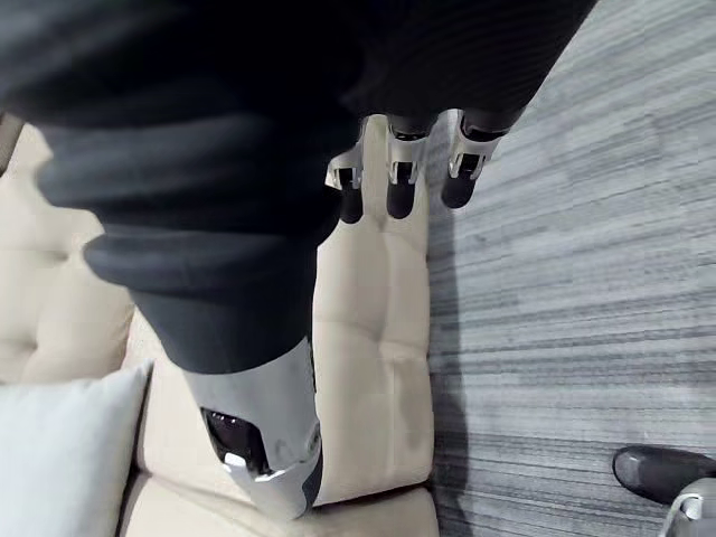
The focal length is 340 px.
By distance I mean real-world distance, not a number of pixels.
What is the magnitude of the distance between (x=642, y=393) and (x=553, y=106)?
564 mm

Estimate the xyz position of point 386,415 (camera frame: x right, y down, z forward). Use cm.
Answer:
(6.4, 22.8, 57.5)

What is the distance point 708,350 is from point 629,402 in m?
0.126

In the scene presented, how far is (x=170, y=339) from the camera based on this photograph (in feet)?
0.211

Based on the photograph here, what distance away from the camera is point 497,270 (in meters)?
0.669

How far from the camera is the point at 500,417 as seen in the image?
0.598 meters

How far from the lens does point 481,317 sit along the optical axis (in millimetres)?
658

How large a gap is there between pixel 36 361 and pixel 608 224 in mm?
1235

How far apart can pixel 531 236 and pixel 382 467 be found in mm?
497

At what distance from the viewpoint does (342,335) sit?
544 mm

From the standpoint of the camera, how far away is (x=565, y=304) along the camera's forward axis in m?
0.588

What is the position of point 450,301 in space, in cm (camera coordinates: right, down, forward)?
(21.2, 4.2, 70.5)

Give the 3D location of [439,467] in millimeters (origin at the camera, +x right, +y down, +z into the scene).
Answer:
(168, 345, 628)

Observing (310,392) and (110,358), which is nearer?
(310,392)

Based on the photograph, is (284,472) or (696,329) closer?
(284,472)

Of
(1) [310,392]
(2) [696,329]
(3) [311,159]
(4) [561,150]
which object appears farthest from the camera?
(4) [561,150]

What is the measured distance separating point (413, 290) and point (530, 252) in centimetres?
23.9

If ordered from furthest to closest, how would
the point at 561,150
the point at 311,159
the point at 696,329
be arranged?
the point at 561,150 → the point at 696,329 → the point at 311,159

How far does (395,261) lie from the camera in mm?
749

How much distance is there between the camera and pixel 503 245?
2.218ft

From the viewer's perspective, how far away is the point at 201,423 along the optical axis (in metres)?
0.457

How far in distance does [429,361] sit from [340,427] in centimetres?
27.3

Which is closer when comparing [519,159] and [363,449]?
[363,449]
